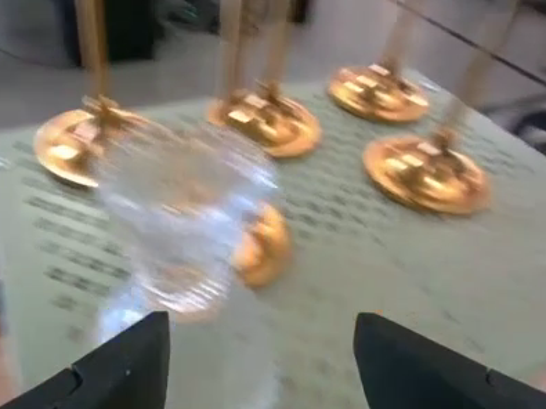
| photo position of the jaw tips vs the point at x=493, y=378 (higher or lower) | Higher. |
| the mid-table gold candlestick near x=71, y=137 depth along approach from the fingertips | 14.3 centimetres. |
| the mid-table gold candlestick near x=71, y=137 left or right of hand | Left. |
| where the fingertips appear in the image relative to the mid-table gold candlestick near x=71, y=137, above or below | Below. |
